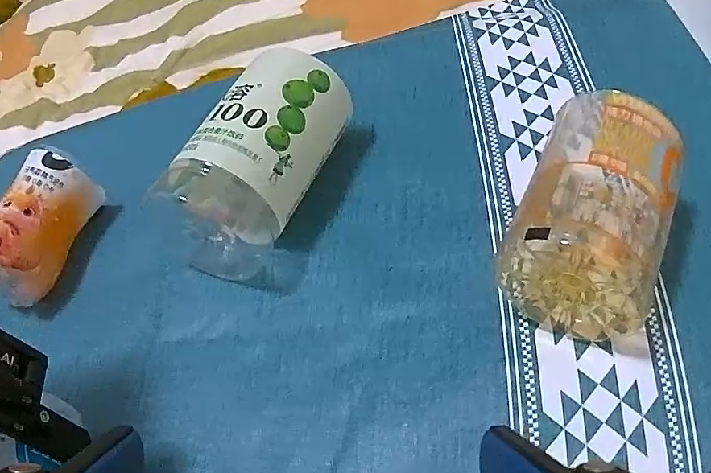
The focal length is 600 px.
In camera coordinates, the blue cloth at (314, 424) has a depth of 0.245 m.
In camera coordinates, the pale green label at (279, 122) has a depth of 0.274 m.
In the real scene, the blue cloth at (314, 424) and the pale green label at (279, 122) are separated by 0.138 m, point to point.
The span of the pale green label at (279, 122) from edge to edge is 0.059 m.
